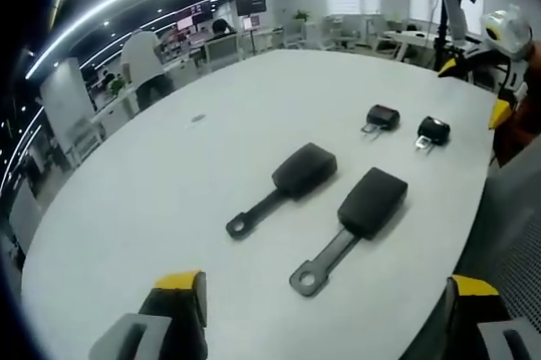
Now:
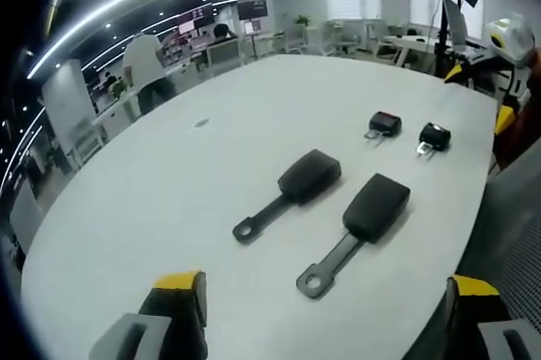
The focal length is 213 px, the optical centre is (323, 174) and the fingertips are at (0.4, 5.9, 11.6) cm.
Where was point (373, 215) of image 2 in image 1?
[369, 210]
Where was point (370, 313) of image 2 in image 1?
[366, 312]
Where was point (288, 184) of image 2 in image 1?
[283, 178]
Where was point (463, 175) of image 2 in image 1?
[461, 170]
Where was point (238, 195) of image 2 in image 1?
[234, 190]
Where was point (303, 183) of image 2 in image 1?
[298, 177]
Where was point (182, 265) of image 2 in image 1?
[180, 262]
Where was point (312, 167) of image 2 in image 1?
[307, 162]
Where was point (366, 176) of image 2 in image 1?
[363, 171]
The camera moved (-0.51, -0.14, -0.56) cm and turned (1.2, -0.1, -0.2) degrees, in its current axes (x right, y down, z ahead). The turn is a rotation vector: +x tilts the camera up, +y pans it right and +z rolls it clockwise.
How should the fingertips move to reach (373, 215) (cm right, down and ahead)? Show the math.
Match in image 1: (369, 210)
Lens distortion: small
Without the rotation = (369, 210) rotated by (-1.2, 0.1, 0.2) degrees = (369, 215)
Parallax in x = 369 - 373 = -4 px, too small to triangulate
Estimated depth ≈ 21.2 cm
Right of the camera ≈ 5.1 cm
Down from the camera ≈ 4.2 cm
From the fingertips = (right, down, depth) - fingertips = (5.1, 4.2, 21.2) - (0.4, 5.9, 11.6) = (4.7, -1.7, 9.6) cm
Between the fingers? no
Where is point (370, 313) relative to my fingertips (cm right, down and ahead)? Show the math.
Match in image 1: (366, 312)
Lens distortion: too large to triangulate
Estimated depth ≈ 15.7 cm
Right of the camera ≈ 4.2 cm
Down from the camera ≈ 12.3 cm
From the fingertips = (right, down, depth) - fingertips = (4.2, 12.3, 15.7) - (0.4, 5.9, 11.6) = (3.8, 6.4, 4.1) cm
Between the fingers? no
